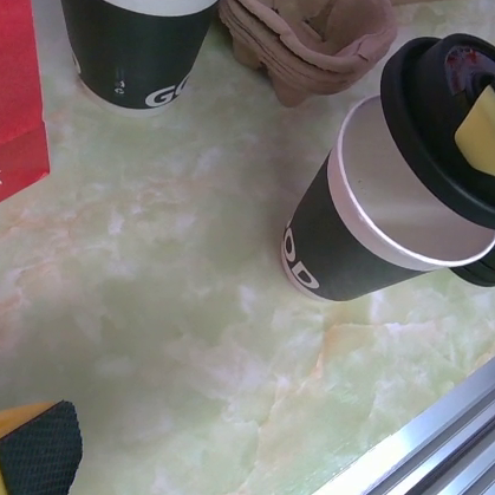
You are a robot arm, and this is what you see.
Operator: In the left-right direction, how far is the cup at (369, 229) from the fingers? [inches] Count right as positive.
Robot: +1.0
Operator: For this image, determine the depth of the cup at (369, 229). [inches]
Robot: 7.4
